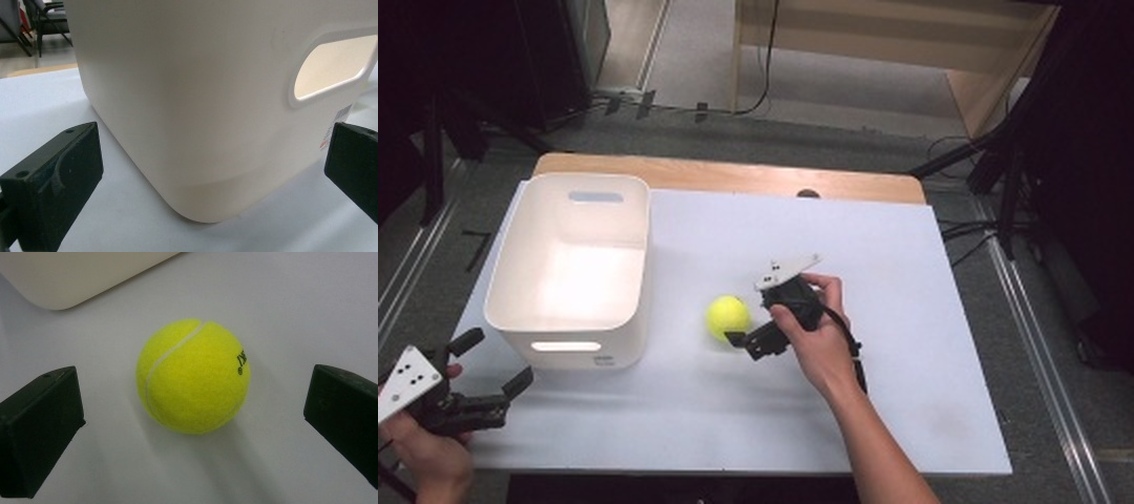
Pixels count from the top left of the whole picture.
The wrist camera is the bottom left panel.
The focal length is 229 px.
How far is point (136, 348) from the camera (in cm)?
18.9
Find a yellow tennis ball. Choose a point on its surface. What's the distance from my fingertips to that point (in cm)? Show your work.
Where the fingertips would meet: pixel (194, 390), depth: about 11.2 cm
Yellow tennis ball: pixel (194, 375), depth: about 10.8 cm
Ahead = object depth - fingertip depth = 10.8 - 11.2 = -0.4 cm
Right of the fingertips: about -0.1 cm
Down from the fingertips: about -0.8 cm
Distance = sqrt(ahead^2 + right^2 + down^2) = sqrt((-0.4)^2 + (-0.1)^2 + (-0.8)^2) = 0.9 cm
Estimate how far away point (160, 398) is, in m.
0.113
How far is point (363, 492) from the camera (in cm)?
13.4
